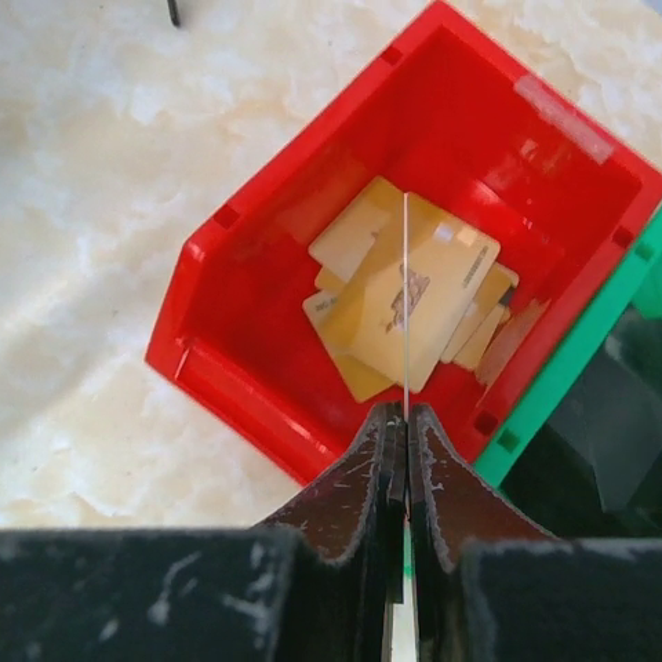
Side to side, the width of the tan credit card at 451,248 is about 53 millimetres.
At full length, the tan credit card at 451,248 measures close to 84 millimetres.
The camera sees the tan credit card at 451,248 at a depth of 290 millimetres.
